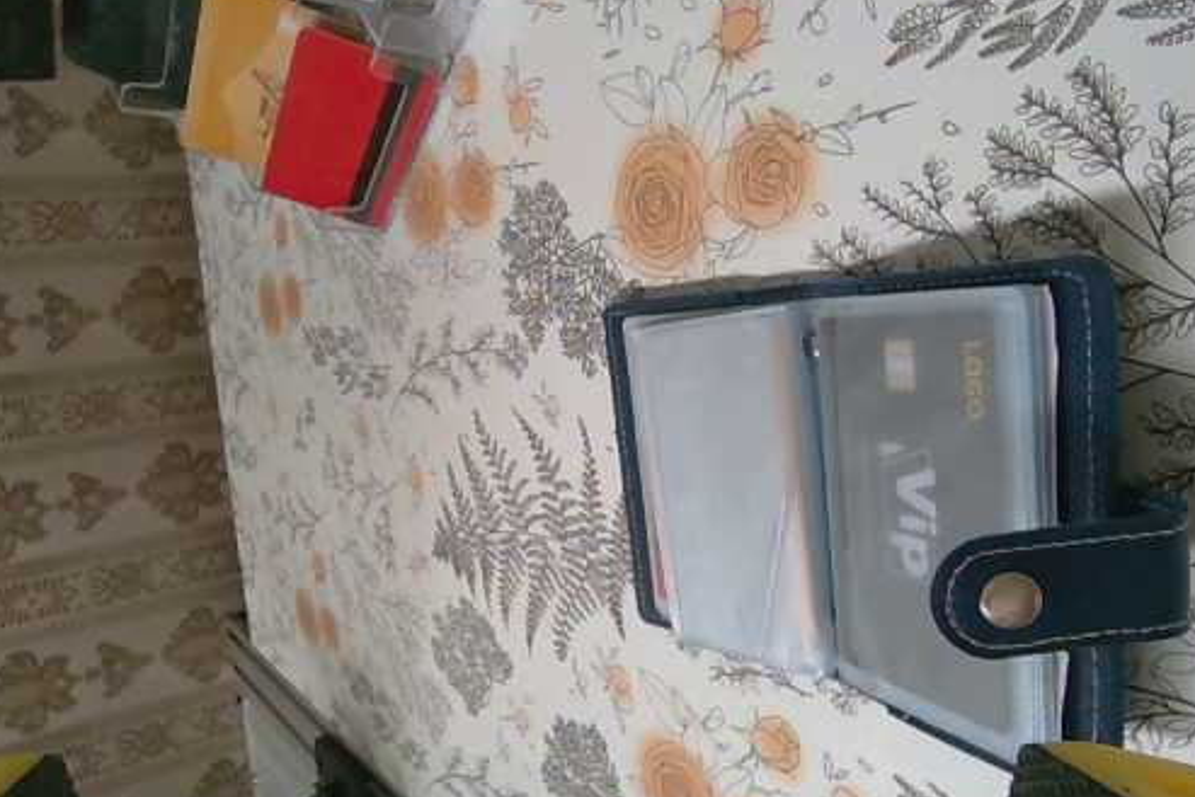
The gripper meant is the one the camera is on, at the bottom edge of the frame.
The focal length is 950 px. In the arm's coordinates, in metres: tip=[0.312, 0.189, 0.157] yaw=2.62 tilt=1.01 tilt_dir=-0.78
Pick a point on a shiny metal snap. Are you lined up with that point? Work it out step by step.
Shiny metal snap: pixel (1009, 597)
Going straight down, the gripper lands at: (1113, 559)
Gap right in the picture ≈ -0.009 m
Gap up in the picture ≈ -0.006 m
Picture right, in the arm's axes = (cos(yaw), sin(yaw)) = (cos(2.62), sin(2.62)) = (-0.867, 0.498)
Picture up, in the arm's axes = (-sin(yaw), cos(yaw)) = (-0.498, -0.867)
Move = gap right · picture right + gap up · picture up = -0.009 · (-0.867, 0.498) + (-0.006) · (-0.498, -0.867) = (0.011, 0.001) m
Target = tip + move = (0.312, 0.189) + (0.011, 0.001) = (0.323, 0.190) m
Length of the move = √(0.011² + 0.001²) = 0.011 m
Lined up (within 0.02 m)? 0.011 < 0.02, so yes
